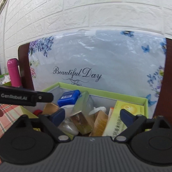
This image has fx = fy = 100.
How much greater is the camera distance to the pink bottle seen at 13,72 than to the yellow medicine box seen at 116,119? Measure in cm. Answer: 24.8 centimetres
Along the viewing direction, how far away is the green-rimmed box seen at 118,95? Measure in cm. Answer: 23.5 centimetres
How far does the yellow medicine box seen at 116,119 sit from the pink bottle seen at 13,72? Measure in cm. Answer: 51.0 centimetres
How far do you reckon the green-rimmed box seen at 118,95 is from the blue case seen at 69,97? Measure in cm. Answer: 12.1 centimetres
